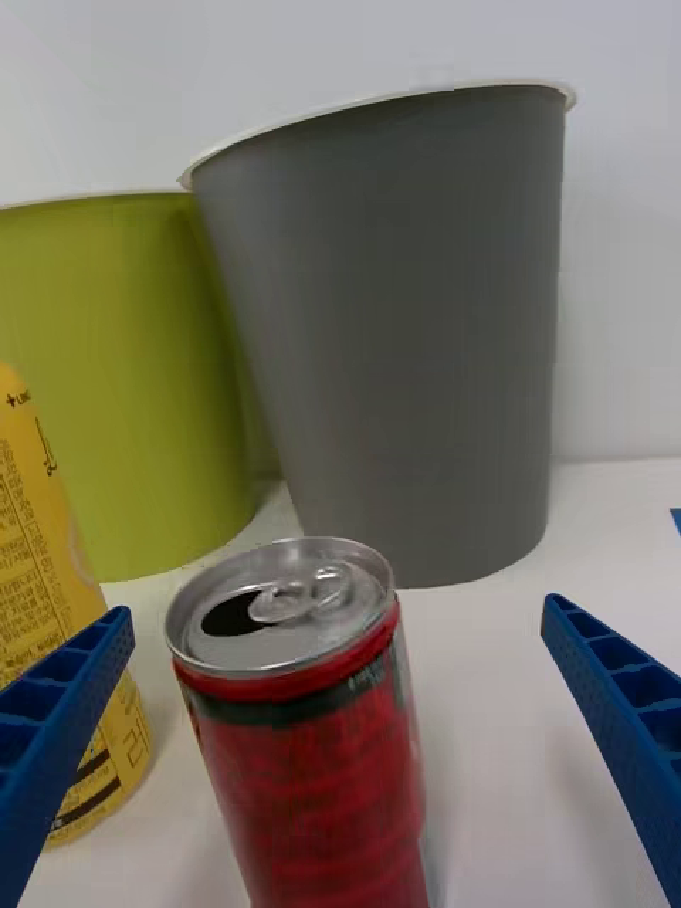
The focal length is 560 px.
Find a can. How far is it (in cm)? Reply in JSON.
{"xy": [301, 717], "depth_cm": 10.7}
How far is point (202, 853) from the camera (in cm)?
18.0
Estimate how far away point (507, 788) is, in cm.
18.4
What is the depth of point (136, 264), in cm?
30.8
